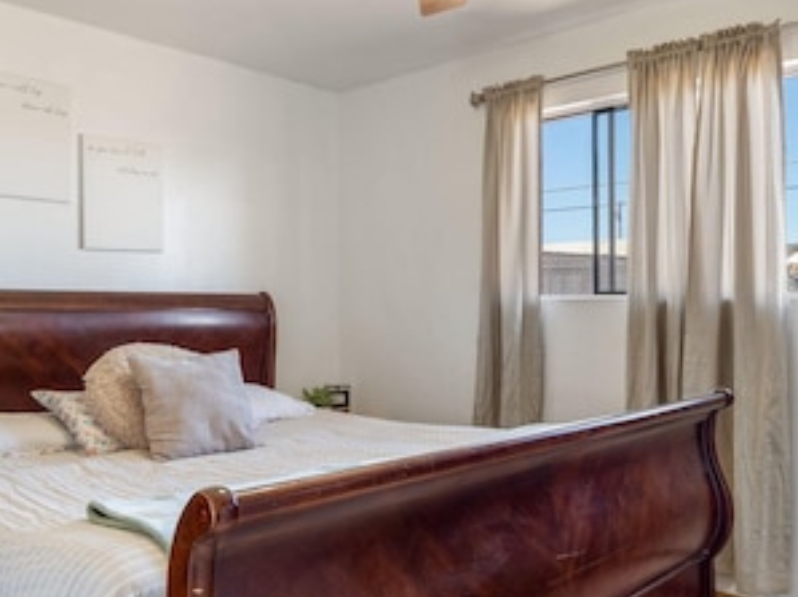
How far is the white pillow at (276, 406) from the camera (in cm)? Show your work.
Edge pixels: (252, 418), (315, 407)
Real size: about 30.7 cm
Size in pixels = sqrt((315 - 252)^2 + (418 - 407)^2) = 64 px
Focal length: about 760 px
Depth = focal length * real size / size in pixels = 760 * 30.7 / 64 = 364.6 cm
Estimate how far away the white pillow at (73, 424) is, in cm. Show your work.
Edge pixels: (31, 393), (121, 447)
Real size: about 40.6 cm
Size in pixels = sqrt((121 - 31)^2 + (447 - 393)^2) = 105 px
Depth = focal length * real size / size in pixels = 760 * 40.6 / 105 = 293.9 cm
